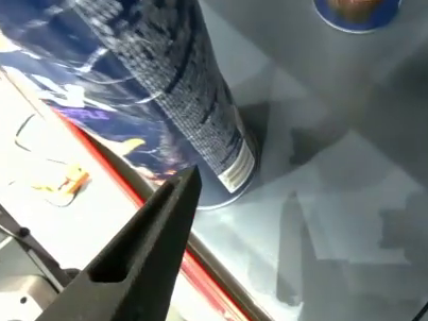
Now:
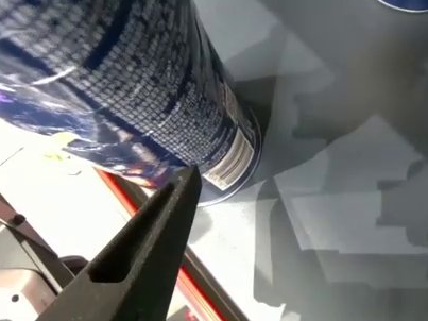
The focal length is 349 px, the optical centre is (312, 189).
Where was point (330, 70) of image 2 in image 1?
[310, 95]
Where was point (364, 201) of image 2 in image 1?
[345, 193]
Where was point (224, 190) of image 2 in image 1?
[232, 193]
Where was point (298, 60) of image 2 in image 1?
[284, 89]
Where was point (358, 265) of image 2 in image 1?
[344, 243]
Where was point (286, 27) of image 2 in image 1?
[272, 65]
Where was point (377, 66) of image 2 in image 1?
[346, 88]
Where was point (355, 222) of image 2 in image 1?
[339, 210]
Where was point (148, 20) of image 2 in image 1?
on the gripper
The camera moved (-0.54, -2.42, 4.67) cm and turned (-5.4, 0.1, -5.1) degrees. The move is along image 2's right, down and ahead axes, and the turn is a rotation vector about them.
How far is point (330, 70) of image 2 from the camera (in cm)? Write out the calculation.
Same point in image 1: (310, 95)
Lens distortion: small
Without the rotation = (310, 95) rotated by (5.4, -0.1, 5.1) degrees = (319, 59)
Shift in x = 319 - 330 = -11 px
Pixels from centre = 319 - 312 = 7 px
Depth = (focal length * move right - pixels from centre * move ahead) / shift = (349 * (-0.54) - 7 * 4.67) / (-11) = (-188.46 - 32.69) / (-11) = -221.15 / (-11) = 20.1 cm
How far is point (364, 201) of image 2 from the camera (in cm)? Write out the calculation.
Same point in image 1: (345, 193)
Lens distortion: small
Without the rotation = (345, 193) rotated by (5.4, -0.1, 5.1) degrees = (345, 163)
Shift in y = 163 - 201 = -38 px
Pixels from centre = 163 - 189 = -26 px
Depth = (focal length * move down - pixels from centre * move ahead) / shift = (349 * (-2.42) - (-26) * 4.67) / (-38) = (-844.58 - (-121.42)) / (-38) = -723.16 / (-38) = 19.0 cm
